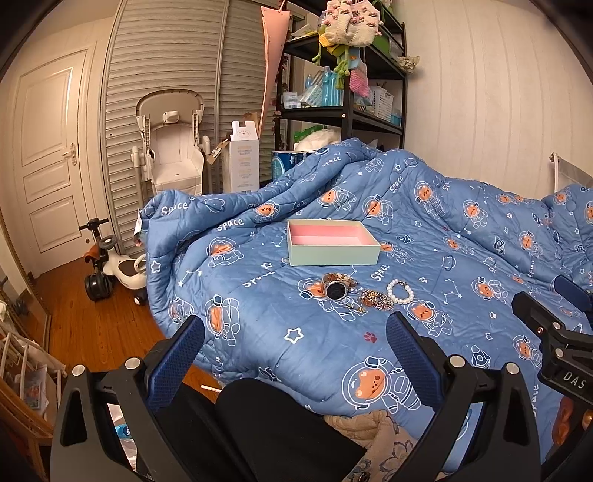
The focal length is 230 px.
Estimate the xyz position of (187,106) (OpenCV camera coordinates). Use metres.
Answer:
(-0.731, -0.965, 1.176)

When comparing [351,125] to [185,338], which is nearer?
[185,338]

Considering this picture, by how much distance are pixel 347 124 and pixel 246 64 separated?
129.6 centimetres

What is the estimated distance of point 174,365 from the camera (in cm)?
7.5

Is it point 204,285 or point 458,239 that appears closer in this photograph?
point 204,285

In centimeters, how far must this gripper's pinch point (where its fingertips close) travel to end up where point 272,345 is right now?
20.0

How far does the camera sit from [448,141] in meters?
1.167

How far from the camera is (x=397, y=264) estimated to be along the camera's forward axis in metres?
0.504

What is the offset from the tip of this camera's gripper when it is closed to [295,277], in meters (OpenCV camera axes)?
(-0.001, 0.019, 0.304)

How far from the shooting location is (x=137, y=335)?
891 mm

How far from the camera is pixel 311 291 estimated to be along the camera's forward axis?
401 mm

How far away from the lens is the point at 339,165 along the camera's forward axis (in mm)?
731

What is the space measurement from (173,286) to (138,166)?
1.111 metres

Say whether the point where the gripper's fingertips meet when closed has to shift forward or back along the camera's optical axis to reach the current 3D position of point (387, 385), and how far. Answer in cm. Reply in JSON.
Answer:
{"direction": "forward", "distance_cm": 10.1}

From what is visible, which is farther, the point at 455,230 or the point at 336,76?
the point at 336,76

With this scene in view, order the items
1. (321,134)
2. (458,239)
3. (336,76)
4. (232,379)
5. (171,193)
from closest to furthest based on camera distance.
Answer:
(232,379) < (171,193) < (458,239) < (336,76) < (321,134)

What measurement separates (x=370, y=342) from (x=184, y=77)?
1838 millimetres

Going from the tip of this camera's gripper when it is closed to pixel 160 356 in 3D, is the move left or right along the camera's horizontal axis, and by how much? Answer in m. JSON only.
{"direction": "left", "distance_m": 0.053}

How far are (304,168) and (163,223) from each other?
517mm

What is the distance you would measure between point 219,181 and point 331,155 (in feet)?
3.509

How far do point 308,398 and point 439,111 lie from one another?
174.5 cm

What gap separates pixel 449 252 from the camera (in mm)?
578

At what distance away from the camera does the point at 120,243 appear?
1276mm

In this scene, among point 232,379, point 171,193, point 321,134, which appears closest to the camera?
point 232,379

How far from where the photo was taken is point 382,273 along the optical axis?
0.470 meters

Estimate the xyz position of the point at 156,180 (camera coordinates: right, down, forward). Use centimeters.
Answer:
(-85.5, -42.3, 115.8)

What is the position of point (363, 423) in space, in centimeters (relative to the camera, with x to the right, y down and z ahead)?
(7.5, 19.3, 19.1)
